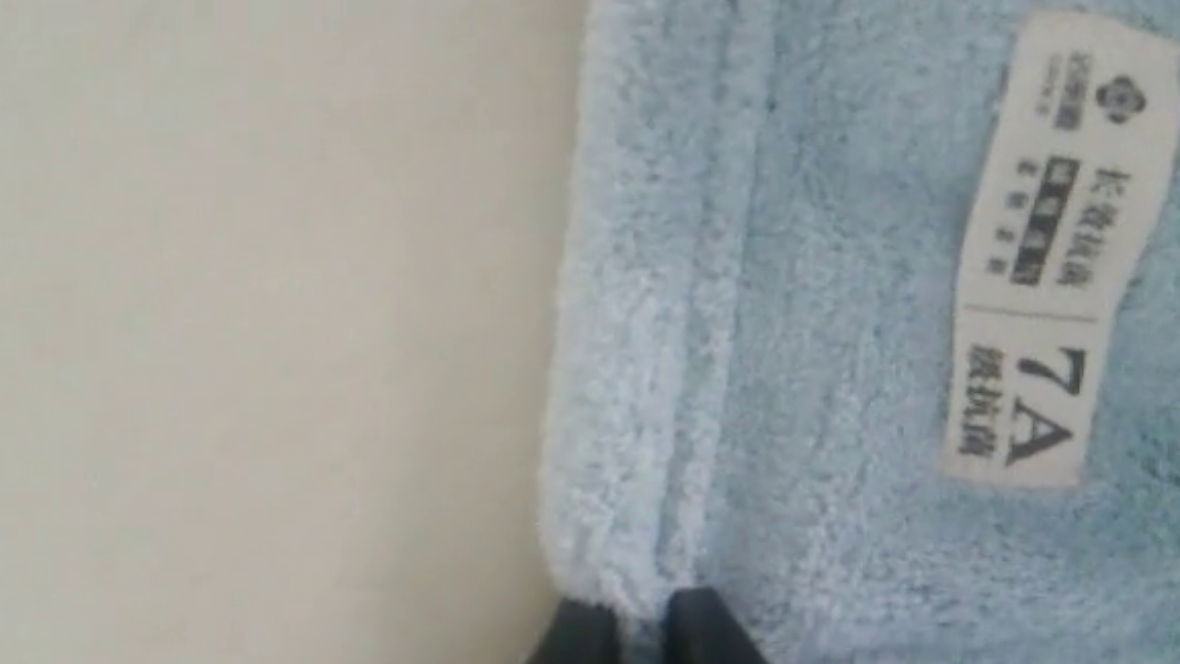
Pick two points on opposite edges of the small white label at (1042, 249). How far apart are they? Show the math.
Actual span ≈ 2.2 cm
Opposite edges: (966, 229), (1133, 273)
Span in the image = √((1133 - 966)² + (273 - 229)²) = 173 px
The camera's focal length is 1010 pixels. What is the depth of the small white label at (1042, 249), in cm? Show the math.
Depth = focal length · actual span / span in the image = 1010 · 2.2 / 173 = 12.8 cm
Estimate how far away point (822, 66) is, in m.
0.122
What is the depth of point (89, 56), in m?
0.109
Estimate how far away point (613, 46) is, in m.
0.118
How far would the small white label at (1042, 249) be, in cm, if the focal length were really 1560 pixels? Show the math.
Depth = focal length · actual span / span in the image = 1560 · 2.2 / 173 = 19.8 cm
